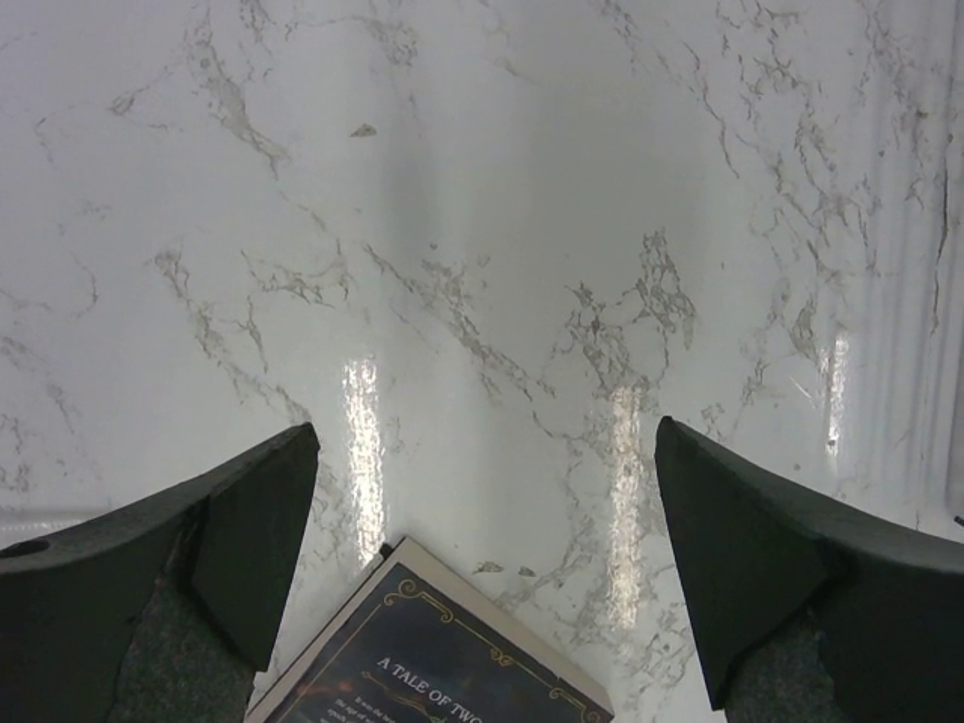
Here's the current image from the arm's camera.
Q: Relative to the hand, does the dark book at column 439, row 663 fall on the left or right? Reply in plain English.
A: Left, I think.
